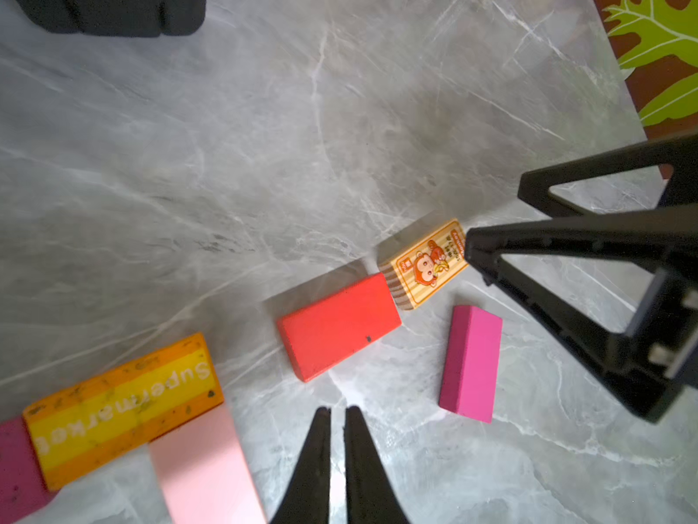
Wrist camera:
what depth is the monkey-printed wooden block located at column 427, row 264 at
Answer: 17.2 centimetres
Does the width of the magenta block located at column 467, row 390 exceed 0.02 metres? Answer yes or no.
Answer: Yes
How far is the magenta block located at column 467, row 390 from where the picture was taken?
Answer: 17.0 centimetres
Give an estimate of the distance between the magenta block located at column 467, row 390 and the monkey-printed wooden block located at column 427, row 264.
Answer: 7.2 centimetres
